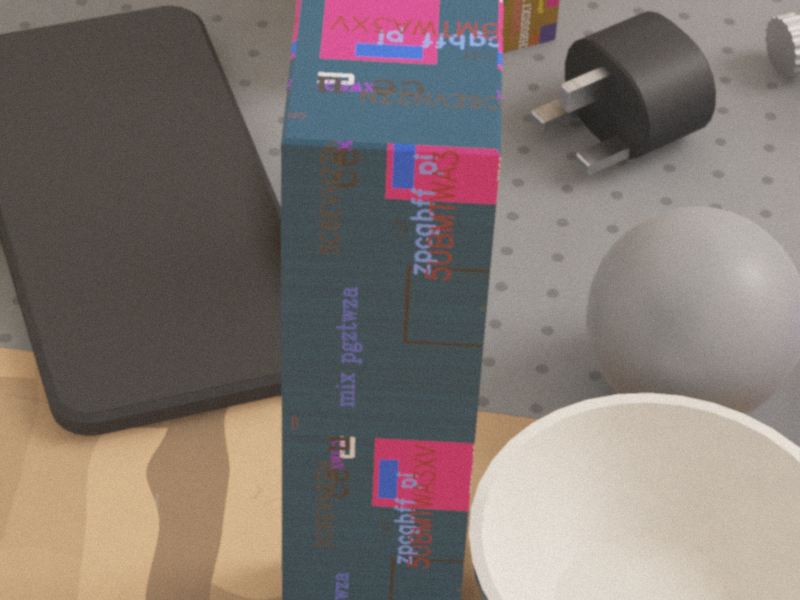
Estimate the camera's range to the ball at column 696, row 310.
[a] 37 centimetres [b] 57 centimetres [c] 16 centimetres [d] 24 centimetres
b
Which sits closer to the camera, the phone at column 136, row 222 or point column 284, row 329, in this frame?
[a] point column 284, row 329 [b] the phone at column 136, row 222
a
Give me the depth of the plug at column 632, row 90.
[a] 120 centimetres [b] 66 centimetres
b
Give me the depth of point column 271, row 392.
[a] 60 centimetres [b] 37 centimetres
a
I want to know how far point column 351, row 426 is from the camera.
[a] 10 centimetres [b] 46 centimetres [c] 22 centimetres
b
